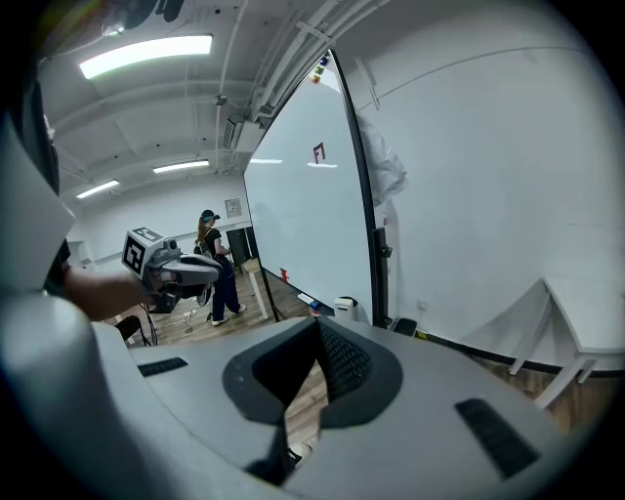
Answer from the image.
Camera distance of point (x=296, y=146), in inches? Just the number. 19.8
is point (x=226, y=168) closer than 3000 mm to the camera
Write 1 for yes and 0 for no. 0
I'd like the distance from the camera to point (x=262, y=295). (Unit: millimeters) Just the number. 2412
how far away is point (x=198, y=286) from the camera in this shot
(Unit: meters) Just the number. 0.236
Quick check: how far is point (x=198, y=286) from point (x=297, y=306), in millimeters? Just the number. 1932
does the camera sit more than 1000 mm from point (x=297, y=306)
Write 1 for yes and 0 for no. 1
